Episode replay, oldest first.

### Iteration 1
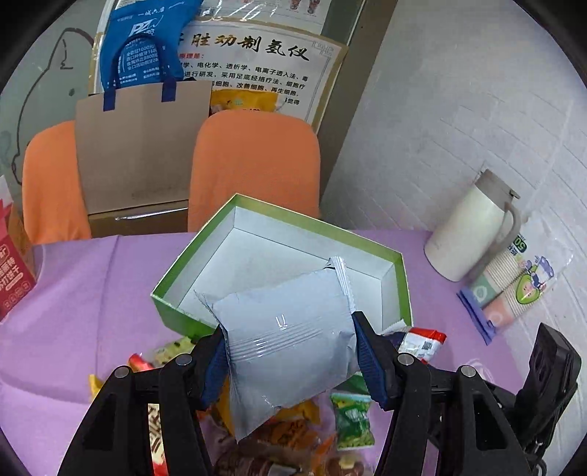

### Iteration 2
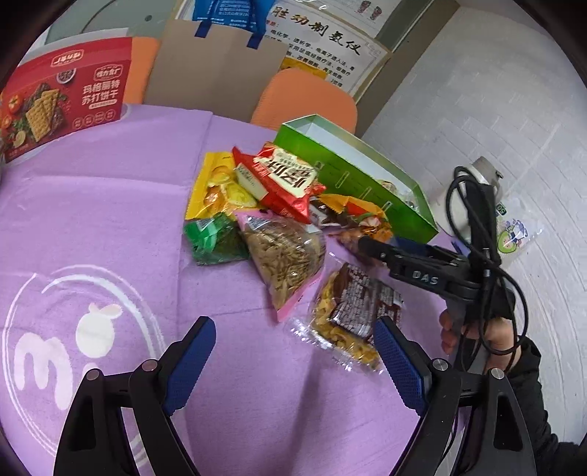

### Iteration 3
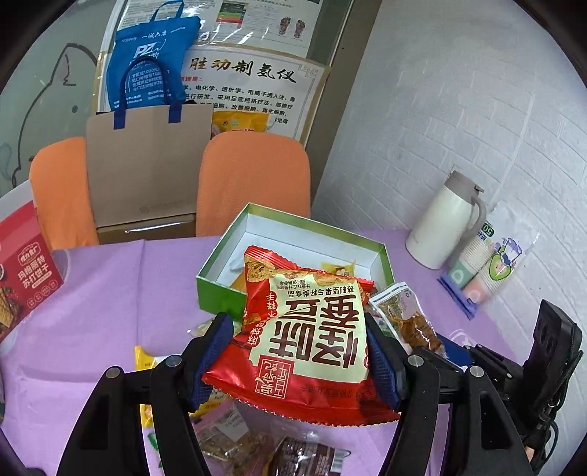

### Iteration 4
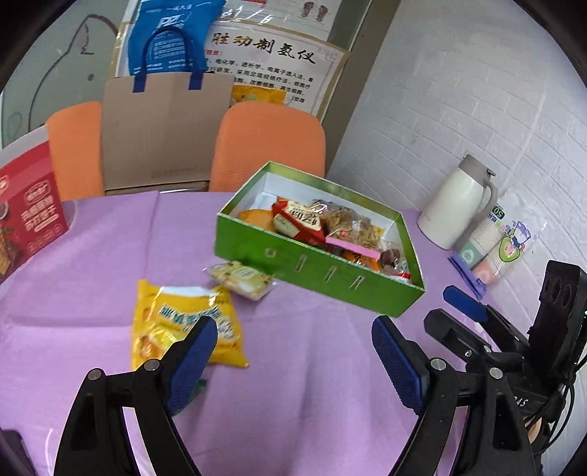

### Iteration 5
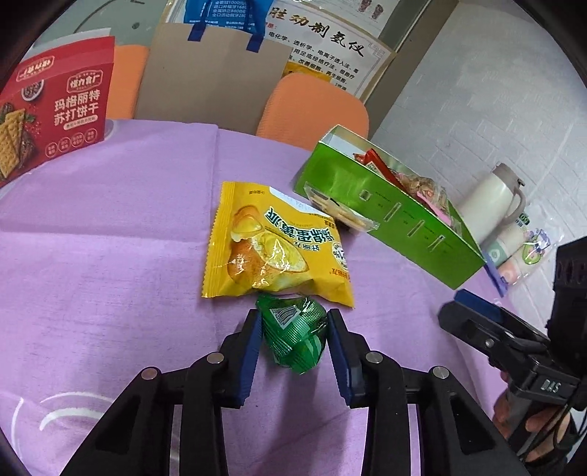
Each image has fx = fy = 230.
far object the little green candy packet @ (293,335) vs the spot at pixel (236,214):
spot at pixel (236,214)
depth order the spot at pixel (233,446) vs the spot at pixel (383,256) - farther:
spot at pixel (383,256)
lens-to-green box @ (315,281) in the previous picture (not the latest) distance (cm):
28.4
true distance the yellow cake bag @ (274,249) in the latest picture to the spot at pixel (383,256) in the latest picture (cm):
16.5
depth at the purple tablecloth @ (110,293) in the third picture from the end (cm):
25.9
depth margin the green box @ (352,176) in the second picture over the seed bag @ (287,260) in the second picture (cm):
12.4
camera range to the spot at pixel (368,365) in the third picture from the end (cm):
8.8
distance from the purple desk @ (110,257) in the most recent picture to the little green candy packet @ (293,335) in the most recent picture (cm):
12.9
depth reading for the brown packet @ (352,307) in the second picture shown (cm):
17.1
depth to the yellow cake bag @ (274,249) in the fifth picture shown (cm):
13.0
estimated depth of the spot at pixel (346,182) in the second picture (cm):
29.6
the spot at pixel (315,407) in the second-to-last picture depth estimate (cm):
19.0
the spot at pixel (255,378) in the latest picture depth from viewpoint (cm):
11.1
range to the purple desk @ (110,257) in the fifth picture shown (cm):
11.4
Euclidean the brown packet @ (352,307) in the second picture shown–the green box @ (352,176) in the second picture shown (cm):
19.1
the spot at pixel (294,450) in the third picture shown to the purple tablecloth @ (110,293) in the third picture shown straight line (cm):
32.9
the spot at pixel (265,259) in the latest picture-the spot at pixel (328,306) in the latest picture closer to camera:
spot at pixel (265,259) in the latest picture
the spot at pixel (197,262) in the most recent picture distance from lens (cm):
14.4
